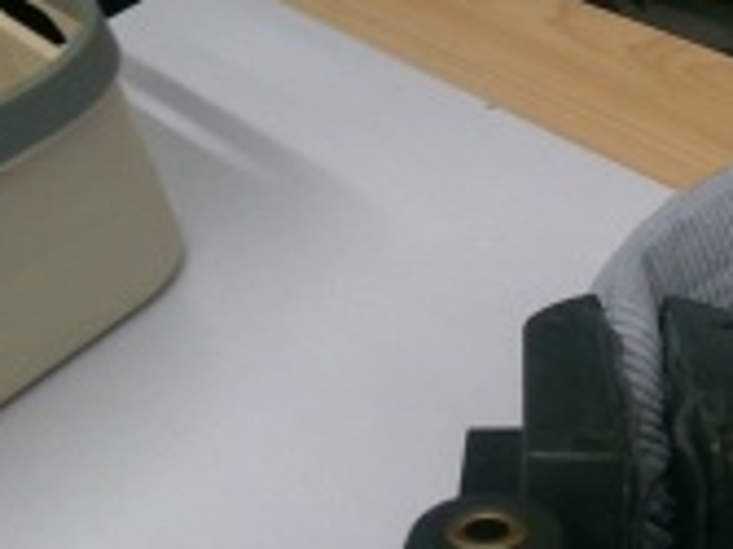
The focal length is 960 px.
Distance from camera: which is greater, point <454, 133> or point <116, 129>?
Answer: point <454, 133>
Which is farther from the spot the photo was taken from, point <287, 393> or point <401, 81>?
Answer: point <401, 81>
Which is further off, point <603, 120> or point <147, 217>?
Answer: point <603, 120>
